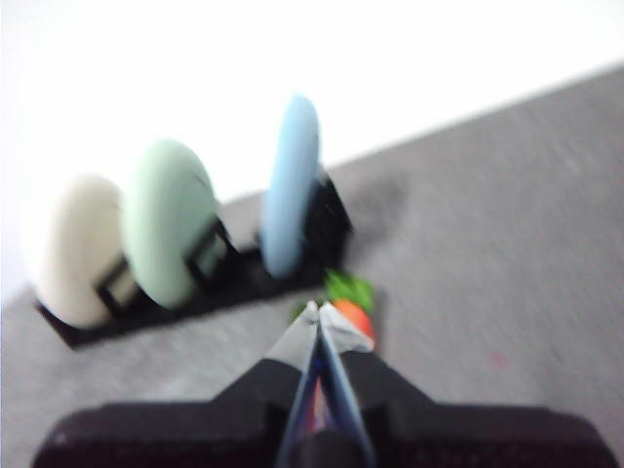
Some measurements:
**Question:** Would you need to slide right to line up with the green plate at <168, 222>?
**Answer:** nope

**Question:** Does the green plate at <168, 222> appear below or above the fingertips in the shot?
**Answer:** above

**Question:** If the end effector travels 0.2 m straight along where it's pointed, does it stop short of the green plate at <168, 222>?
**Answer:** yep

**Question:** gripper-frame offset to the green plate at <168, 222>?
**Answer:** 0.153 m to the left, 0.080 m down, 0.305 m forward

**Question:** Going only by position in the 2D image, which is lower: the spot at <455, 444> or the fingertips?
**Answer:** the spot at <455, 444>

